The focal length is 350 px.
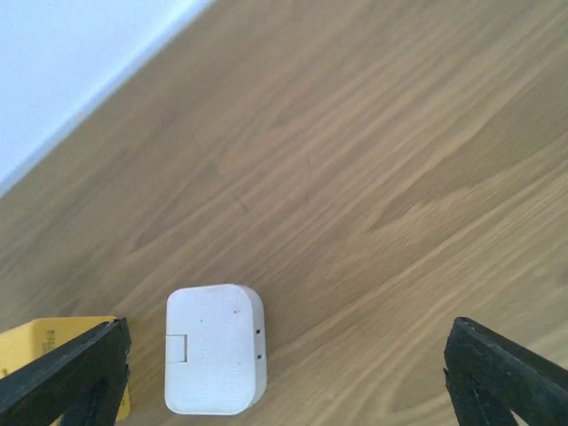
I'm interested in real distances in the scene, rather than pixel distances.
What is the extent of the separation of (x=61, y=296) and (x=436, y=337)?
0.244 metres

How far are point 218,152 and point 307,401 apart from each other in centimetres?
15.8

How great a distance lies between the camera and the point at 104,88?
0.959 feet

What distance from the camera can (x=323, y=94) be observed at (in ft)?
0.714

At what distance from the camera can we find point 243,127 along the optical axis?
0.231 metres

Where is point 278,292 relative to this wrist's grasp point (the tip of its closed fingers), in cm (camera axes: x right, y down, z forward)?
(-0.3, 0.8, 10.1)

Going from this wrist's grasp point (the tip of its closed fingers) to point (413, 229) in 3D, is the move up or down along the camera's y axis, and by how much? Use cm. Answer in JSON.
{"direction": "up", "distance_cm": 2.8}

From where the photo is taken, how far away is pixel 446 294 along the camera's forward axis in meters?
0.169

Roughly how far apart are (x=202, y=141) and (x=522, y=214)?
7.56 inches

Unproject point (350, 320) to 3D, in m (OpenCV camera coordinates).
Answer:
(0.035, 0.054, 0.180)

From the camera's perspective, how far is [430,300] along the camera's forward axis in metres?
0.171

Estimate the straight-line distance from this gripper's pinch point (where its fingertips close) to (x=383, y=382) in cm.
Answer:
9.9

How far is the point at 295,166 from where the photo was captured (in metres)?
0.212

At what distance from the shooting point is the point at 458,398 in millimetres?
86

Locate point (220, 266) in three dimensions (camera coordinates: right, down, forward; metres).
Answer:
(-0.038, 0.030, 0.211)

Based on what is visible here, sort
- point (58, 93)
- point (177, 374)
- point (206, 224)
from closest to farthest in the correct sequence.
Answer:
point (177, 374) < point (206, 224) < point (58, 93)

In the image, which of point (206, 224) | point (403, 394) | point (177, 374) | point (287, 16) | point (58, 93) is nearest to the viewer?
point (403, 394)

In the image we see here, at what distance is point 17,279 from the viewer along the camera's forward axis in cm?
26.3

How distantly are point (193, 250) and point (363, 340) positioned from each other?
0.115m

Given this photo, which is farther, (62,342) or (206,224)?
(206,224)

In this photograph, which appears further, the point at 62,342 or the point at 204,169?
the point at 204,169

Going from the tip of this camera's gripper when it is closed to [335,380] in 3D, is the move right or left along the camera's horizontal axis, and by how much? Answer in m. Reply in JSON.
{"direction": "right", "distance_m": 0.026}

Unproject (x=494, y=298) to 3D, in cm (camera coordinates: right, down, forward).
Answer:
(10.0, 3.8, 16.2)

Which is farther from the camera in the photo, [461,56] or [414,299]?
[461,56]

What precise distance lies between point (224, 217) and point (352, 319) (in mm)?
97

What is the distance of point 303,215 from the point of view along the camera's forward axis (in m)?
0.202

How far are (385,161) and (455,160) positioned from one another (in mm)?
36
